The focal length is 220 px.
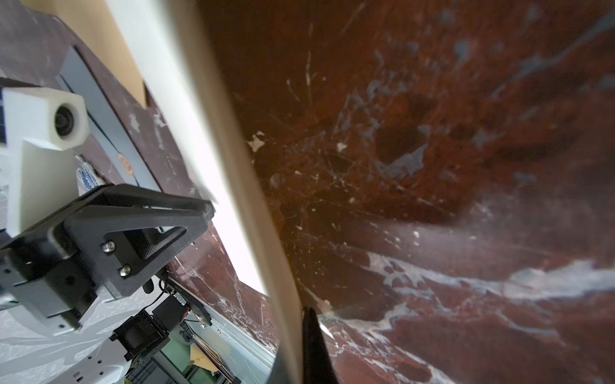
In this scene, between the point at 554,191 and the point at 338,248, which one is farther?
the point at 338,248

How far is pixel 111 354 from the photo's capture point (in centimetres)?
41.4

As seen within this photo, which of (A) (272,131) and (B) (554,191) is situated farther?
(A) (272,131)

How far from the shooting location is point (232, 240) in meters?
0.195

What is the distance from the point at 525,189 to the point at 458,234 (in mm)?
25

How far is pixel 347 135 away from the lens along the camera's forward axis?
0.289ft

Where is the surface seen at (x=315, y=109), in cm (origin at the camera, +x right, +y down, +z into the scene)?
(0.6, -3.3, 9.1)

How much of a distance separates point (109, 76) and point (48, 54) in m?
0.144

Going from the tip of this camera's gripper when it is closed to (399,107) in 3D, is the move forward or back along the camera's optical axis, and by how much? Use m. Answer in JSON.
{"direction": "back", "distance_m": 0.023}

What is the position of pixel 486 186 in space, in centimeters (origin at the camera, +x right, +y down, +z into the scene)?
(6.0, -0.2, 7.0)

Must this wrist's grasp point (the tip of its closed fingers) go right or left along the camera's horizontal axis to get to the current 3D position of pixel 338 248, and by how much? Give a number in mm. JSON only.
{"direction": "right", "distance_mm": 21}

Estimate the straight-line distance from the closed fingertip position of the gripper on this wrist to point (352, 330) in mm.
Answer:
90

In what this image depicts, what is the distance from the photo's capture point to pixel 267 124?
11.0 centimetres

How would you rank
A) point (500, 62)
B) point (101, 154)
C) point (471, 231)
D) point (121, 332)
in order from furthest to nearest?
1. point (121, 332)
2. point (101, 154)
3. point (471, 231)
4. point (500, 62)

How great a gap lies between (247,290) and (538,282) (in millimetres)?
244

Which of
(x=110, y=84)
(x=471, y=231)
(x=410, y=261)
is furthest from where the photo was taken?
(x=110, y=84)

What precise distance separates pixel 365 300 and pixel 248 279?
131mm

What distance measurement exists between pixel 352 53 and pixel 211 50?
0.241ft

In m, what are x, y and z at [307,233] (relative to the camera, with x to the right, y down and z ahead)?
(0.004, 0.024, 0.136)

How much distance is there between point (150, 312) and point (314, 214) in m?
0.575

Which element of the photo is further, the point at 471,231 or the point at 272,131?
the point at 272,131

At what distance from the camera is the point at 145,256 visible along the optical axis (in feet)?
0.570

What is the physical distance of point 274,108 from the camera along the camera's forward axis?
10.3 cm

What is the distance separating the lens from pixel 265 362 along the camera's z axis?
39.3 centimetres

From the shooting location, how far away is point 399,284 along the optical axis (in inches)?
4.44

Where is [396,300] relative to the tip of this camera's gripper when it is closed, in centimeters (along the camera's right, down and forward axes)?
(5.3, 0.5, 2.5)

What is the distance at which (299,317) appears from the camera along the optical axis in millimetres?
85
